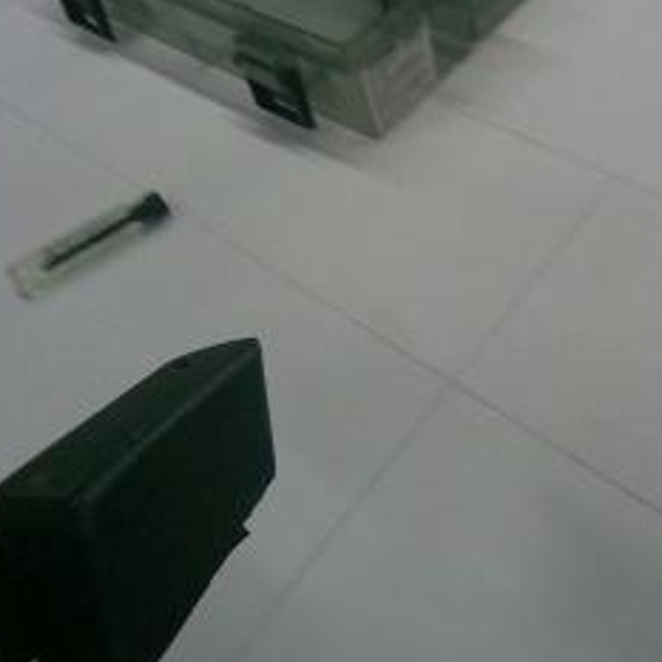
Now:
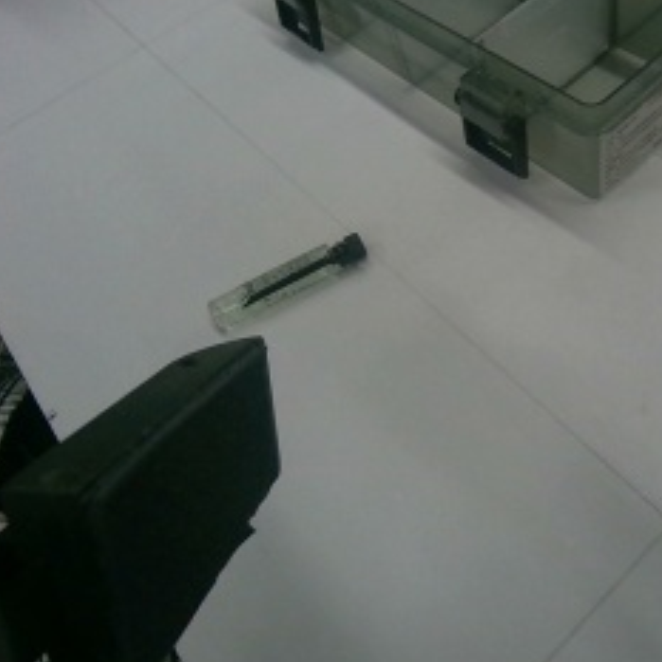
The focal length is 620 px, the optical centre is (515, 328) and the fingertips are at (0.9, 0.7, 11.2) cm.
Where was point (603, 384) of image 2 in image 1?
[390, 285]
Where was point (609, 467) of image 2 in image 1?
[397, 348]
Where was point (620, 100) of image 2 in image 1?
[371, 40]
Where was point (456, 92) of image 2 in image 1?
[233, 55]
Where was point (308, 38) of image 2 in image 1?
[97, 29]
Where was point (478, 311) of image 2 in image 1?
[277, 243]
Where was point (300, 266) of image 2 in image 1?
[101, 227]
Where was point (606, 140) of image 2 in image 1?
[368, 78]
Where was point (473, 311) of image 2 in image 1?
[272, 244]
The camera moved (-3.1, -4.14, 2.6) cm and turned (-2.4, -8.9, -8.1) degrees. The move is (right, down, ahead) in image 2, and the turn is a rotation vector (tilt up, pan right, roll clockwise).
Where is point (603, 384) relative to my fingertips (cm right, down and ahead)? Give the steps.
Same point in image 1: (390, 285)
Lens distortion: small
Without the rotation = (390, 285) rotated by (2.4, 8.9, 8.1) degrees = (496, 250)
Parallax in y = 250 - 384 = -134 px
Pixels from centre = 250 - 328 = -78 px
Depth = (focal length × move down - pixels from centre × move ahead) / parallax = (620 × (-4.14) - (-78) × 2.6) / (-134) = (-2566.8 - (-202.8)) / (-134) = -2364 / (-134) = 17.6 cm
Right of the camera = (x - centre x) × depth / focal length = (603 - 515) × 17.6 / 620 = 2.5 cm
Down from the camera = (y - centre y) × depth / focal length = (384 - 328) × 17.6 / 620 = 1.6 cm
Offset = (right, down, depth) - fingertips = (2.5, 1.6, 17.6) - (0.9, 0.7, 11.2) = (1.6, 0.9, 6.4) cm
Between the fingers? no
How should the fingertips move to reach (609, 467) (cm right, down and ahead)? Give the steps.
Same point in image 1: (397, 348)
Lens distortion: small
Without the rotation = (397, 348) rotated by (2.4, 8.9, 8.1) degrees = (495, 312)
Parallax in y = 312 - 467 = -155 px
Pixels from centre = 312 - 328 = -16 px
Depth = (focal length × move down - pixels from centre × move ahead) / parallax = (620 × (-4.14) - (-16) × 2.6) / (-155) = (-2566.8 - (-41.6)) / (-155) = -2525.2 / (-155) = 16.3 cm
Right of the camera = (x - centre x) × depth / focal length = (609 - 515) × 16.3 / 620 = 2.5 cm
Down from the camera = (y - centre y) × depth / focal length = (467 - 328) × 16.3 / 620 = 3.7 cm
Offset = (right, down, depth) - fingertips = (2.5, 3.7, 16.3) - (0.9, 0.7, 11.2) = (1.6, 3.0, 5.1) cm
Between the fingers? no
